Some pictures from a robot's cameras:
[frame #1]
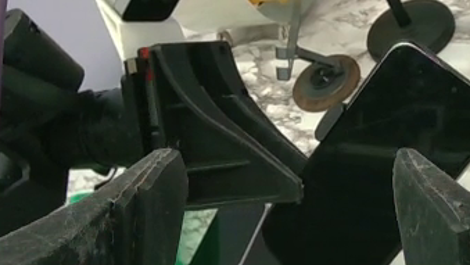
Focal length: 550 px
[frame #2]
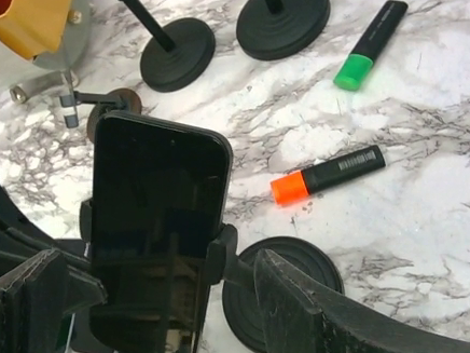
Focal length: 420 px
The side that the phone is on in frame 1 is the right.
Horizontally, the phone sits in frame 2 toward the left.
